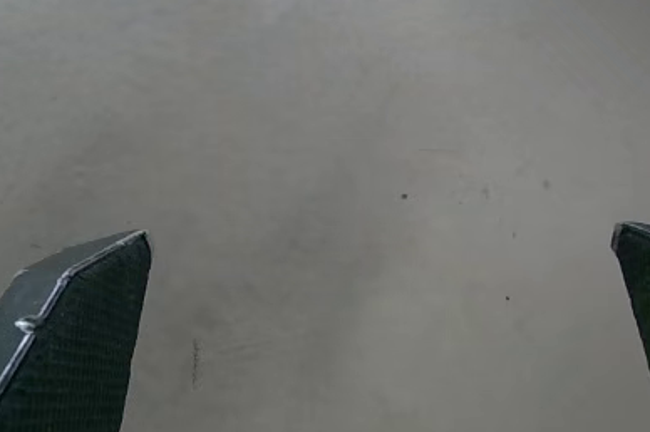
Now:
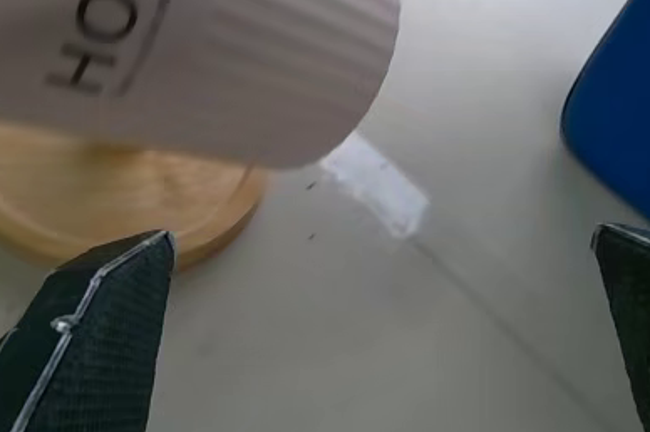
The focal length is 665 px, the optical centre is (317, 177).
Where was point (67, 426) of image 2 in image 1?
on the gripper
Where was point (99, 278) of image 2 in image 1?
on the gripper
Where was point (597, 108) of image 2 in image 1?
out of view
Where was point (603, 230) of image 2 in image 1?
on the gripper
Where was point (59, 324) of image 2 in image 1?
on the gripper
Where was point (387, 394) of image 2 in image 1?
out of view
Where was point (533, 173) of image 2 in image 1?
out of view
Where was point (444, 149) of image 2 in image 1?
out of view
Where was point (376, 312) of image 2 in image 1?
out of view
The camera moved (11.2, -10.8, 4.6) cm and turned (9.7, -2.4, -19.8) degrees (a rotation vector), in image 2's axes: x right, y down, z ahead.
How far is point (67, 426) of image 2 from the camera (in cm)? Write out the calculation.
In image 1: it moves with the camera, so can't triangulate
Depth by eye ≈ 6.5 cm
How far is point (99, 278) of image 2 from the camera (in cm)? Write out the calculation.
In image 1: it moves with the camera, so can't triangulate
Depth by eye ≈ 7.8 cm
